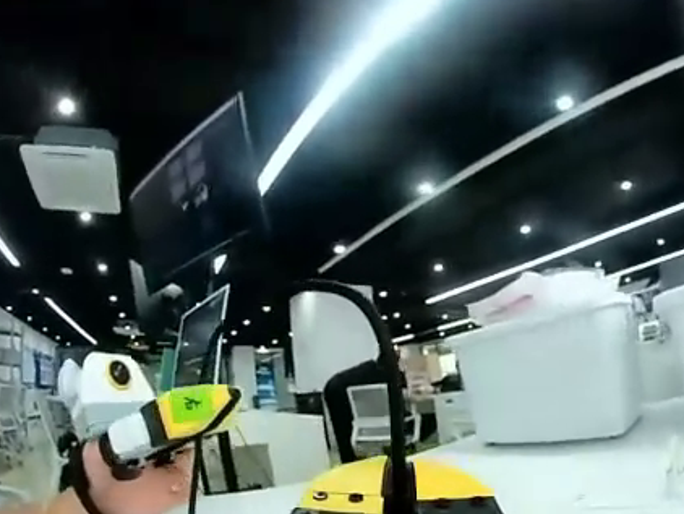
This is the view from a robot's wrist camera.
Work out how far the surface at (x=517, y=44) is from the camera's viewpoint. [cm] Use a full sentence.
From the lens, the surface at (x=517, y=44) is about 187.5 cm away.
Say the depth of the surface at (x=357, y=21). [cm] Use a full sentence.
The surface at (x=357, y=21) sits 176.6 cm from the camera.
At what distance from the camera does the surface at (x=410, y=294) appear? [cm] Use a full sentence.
Seen from the camera, the surface at (x=410, y=294) lies at a depth of 588.9 cm.
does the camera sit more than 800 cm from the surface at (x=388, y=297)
No.
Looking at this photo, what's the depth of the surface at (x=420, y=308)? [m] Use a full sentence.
The range from the camera to the surface at (x=420, y=308) is 5.794 m.
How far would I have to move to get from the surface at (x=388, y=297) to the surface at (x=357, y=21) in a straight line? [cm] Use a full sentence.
The straight-line distance between the surface at (x=388, y=297) and the surface at (x=357, y=21) is 481.6 cm.
